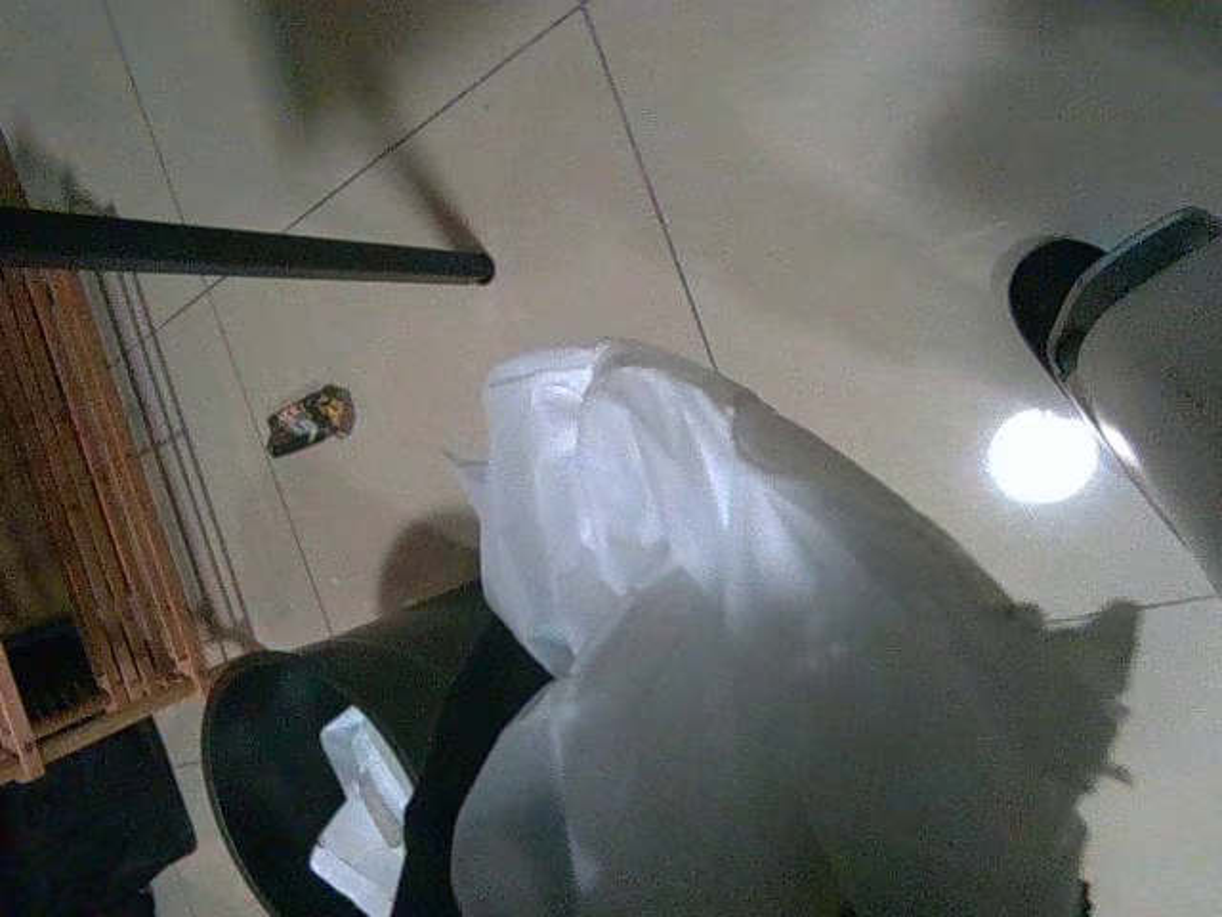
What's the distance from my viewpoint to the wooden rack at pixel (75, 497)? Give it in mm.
Around 942 millimetres
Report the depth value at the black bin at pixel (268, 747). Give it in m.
Around 0.70 metres
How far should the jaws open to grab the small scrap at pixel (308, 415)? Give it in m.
Around 0.05 metres
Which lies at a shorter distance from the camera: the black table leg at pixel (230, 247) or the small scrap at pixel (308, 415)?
The black table leg
